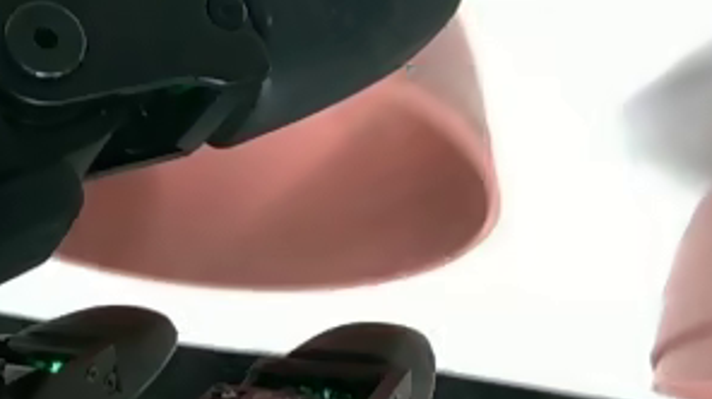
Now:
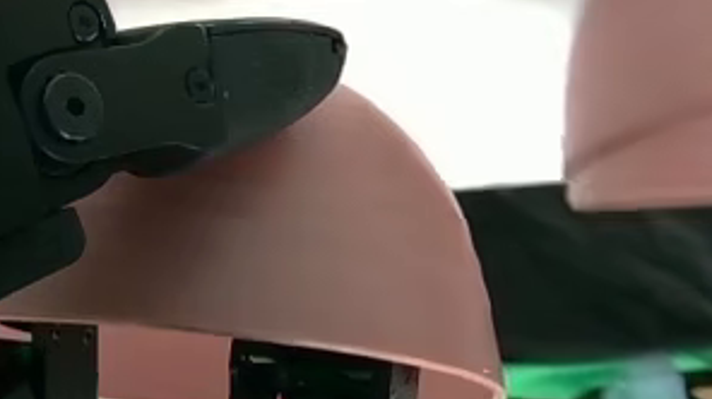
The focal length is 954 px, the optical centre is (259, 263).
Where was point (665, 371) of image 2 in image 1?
out of view
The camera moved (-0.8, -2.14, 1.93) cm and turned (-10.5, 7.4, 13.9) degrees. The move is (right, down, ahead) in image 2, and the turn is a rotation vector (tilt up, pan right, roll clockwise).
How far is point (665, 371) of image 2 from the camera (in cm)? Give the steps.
In image 1: out of view, so can't triangulate
Depth ≈ 96.9 cm
